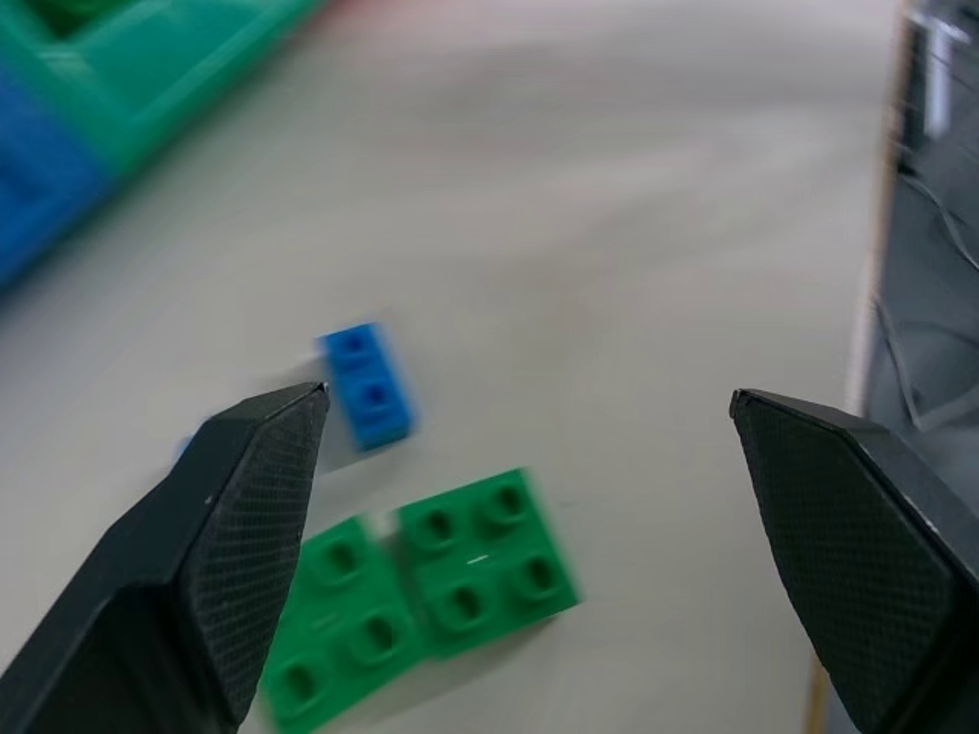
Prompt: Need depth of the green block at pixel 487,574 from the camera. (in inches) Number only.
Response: 5.1

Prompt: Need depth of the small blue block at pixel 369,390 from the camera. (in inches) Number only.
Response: 5.9

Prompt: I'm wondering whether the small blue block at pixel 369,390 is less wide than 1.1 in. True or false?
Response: true

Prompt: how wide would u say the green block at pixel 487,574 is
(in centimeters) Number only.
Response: 3.2

